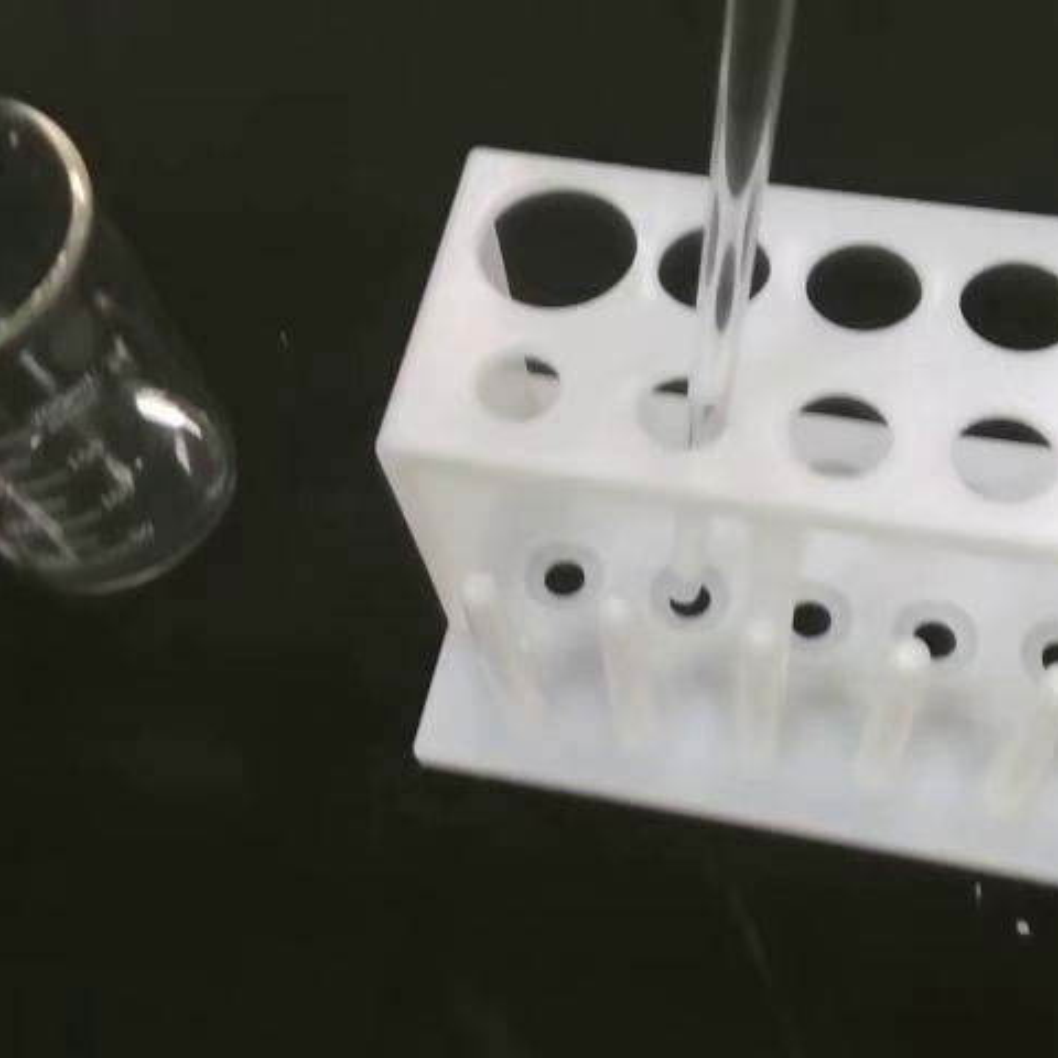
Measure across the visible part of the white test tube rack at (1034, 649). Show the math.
Physical size ~ 13.3 cm
Edges: (837, 840), (914, 203)
Apparent size = sqrt((914 - 837)**2 + (840 - 203)**2) = 642 px
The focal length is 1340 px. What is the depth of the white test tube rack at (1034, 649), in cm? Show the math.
Distance = focal length * physical size / apparent size = 1340 * 13.3 / 642 = 27.8 cm
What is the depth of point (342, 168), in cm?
38.7
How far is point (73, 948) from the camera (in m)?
0.29
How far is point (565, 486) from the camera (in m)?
0.24
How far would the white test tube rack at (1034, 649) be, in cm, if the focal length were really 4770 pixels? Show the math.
Distance = focal length * physical size / apparent size = 4770 * 13.3 / 642 = 98.8 cm
